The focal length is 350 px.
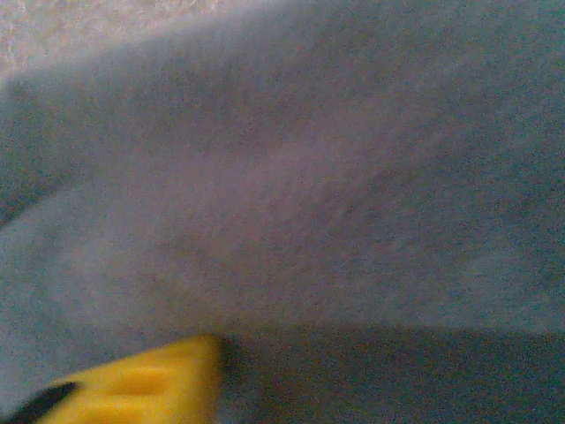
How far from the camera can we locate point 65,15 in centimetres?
21.6

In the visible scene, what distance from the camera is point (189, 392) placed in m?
0.067

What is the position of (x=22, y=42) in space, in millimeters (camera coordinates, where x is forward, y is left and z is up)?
(203, 151, 100)

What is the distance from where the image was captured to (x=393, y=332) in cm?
5.8

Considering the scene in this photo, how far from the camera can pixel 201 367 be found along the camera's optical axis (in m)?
0.075

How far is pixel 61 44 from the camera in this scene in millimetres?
212

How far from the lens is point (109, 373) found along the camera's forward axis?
7.0cm

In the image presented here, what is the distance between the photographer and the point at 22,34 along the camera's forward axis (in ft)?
0.668

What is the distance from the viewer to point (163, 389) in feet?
0.215

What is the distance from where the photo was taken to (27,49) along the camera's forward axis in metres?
0.203

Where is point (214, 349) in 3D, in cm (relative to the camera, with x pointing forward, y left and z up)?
(8.9, 1.6, -3.5)

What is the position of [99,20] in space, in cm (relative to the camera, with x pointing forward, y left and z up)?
(22.5, 11.7, 12.5)
